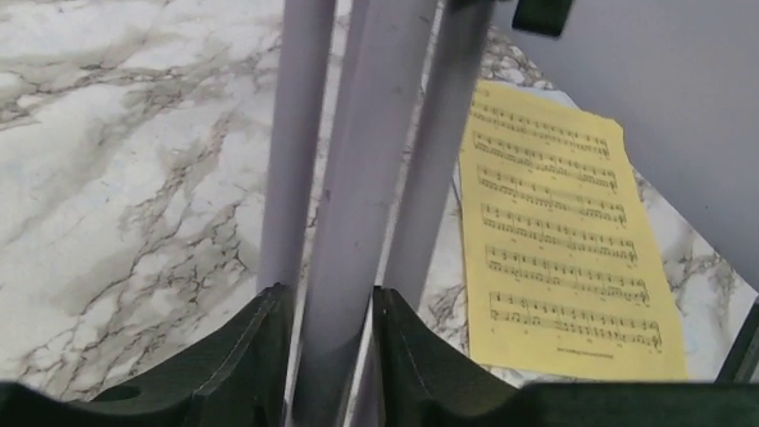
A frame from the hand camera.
If the gripper pulled the yellow sheet-music page sideways toward itself, which way would the yellow sheet-music page slide, left or right, from the camera's view?
[a] left [b] right
[a]

Say someone nudges the yellow sheet-music page straight toward the middle of the picture. Would it slide right or left?
[a] left [b] right
[a]

